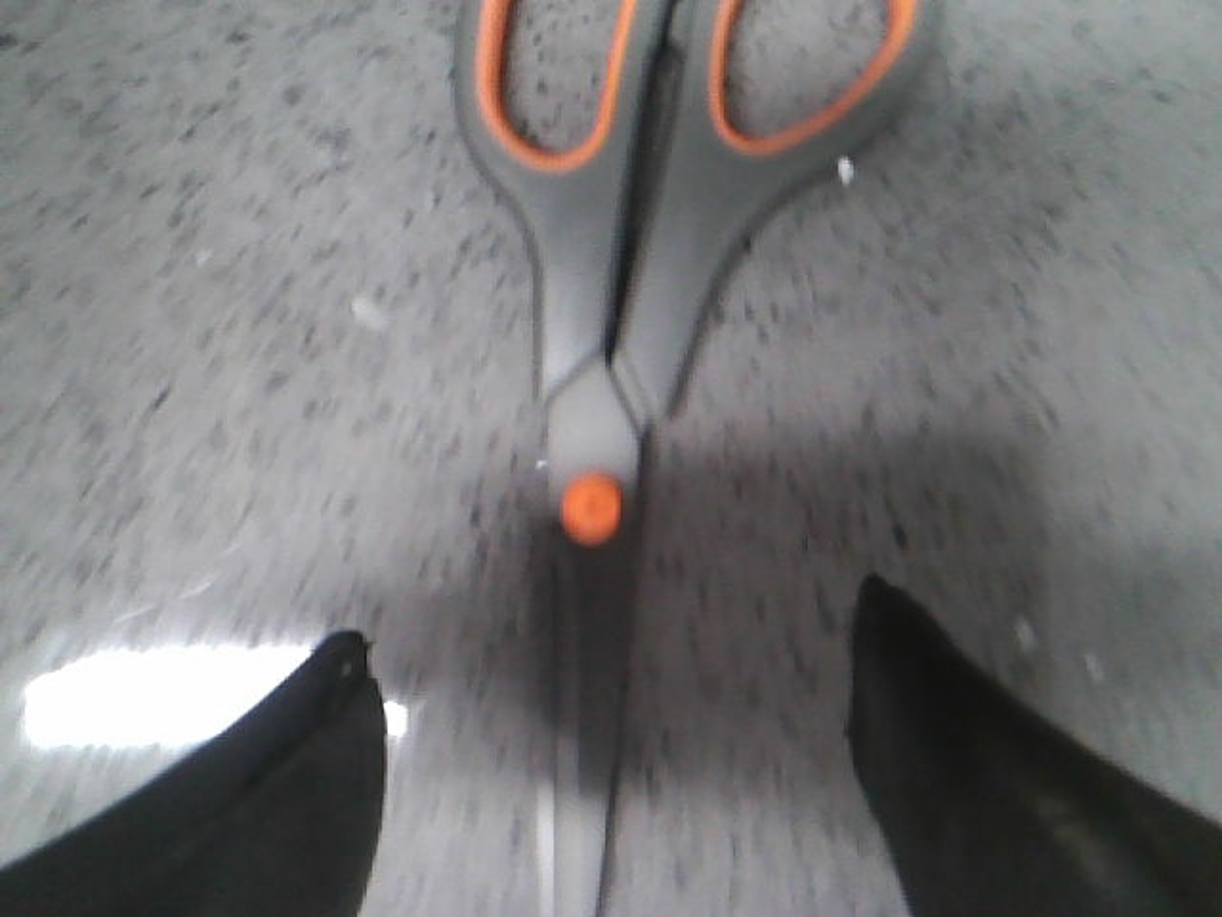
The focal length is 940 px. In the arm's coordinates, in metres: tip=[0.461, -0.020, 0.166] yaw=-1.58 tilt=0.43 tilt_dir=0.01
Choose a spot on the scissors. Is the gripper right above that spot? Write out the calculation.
Scissors: at (638, 214)
Where the gripper would land: (630, 642)
Gap right in the image ≈ 0.003 m
Gap up in the image ≈ 0.073 m
Image right, in the arm's axes = (cos(yaw), sin(yaw)) = (cos(-1.58), sin(-1.58)) = (-0.009, -1.000)
Image up, in the arm's axes = (-sin(yaw), cos(yaw)) = (1.000, -0.009)
Move = gap right × image right + gap up × image up = 0.003 × (-0.009, -1.000) + 0.073 × (1.000, -0.009) = (0.073, -0.004) m
Target = tip + move = (0.461, -0.020) + (0.073, -0.004) = (0.534, -0.024) m
Distance to move = √(0.073² + (-0.004)²) = 0.073 m
Lined up (within 0.02 m)? 0.073 ≥ 0.02, so no
